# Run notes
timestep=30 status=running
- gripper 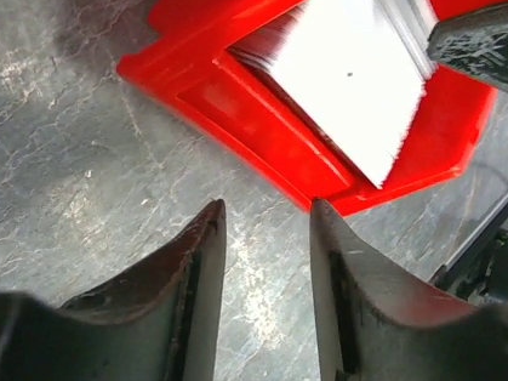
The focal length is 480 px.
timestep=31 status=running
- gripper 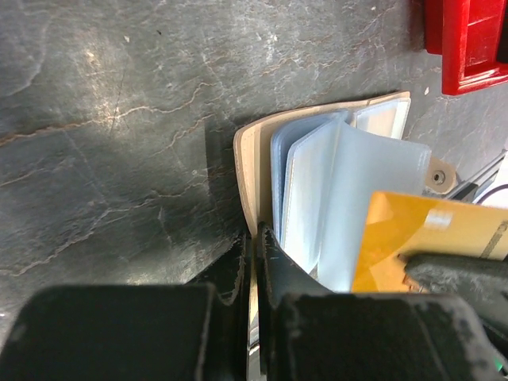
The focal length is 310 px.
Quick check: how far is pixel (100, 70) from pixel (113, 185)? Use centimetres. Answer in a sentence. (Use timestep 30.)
Measured point to point, pixel (100, 70) and pixel (113, 185) are 4.1 cm apart.
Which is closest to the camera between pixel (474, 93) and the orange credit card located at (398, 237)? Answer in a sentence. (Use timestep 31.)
When pixel (474, 93) and the orange credit card located at (398, 237) are compared by distance to the camera, the closer is the orange credit card located at (398, 237).
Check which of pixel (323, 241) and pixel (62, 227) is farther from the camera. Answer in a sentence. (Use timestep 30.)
Of the two, pixel (323, 241) and pixel (62, 227), the farther is pixel (62, 227).
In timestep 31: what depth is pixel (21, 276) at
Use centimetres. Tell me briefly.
Looking through the camera, pixel (21, 276) is about 9.0 cm away.
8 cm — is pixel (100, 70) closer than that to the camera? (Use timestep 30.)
no
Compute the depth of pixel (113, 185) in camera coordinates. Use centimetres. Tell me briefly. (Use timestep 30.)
Pixel (113, 185) lies at roughly 17.4 cm from the camera.
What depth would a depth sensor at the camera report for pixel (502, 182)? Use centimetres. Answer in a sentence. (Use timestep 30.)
Relative to the camera, pixel (502, 182) sits at a depth of 45.5 cm.
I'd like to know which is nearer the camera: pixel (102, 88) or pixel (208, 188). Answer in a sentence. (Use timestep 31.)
Between pixel (102, 88) and pixel (208, 188), the one more in the foreground is pixel (102, 88).
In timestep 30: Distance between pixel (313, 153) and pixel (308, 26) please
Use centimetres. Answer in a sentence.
Measured in 3D, the distance from pixel (313, 153) to pixel (308, 26) is 4.7 cm.
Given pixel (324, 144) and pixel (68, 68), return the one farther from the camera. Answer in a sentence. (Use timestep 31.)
Comparing how far pixel (324, 144) and pixel (68, 68) are from the camera, the farther is pixel (324, 144).
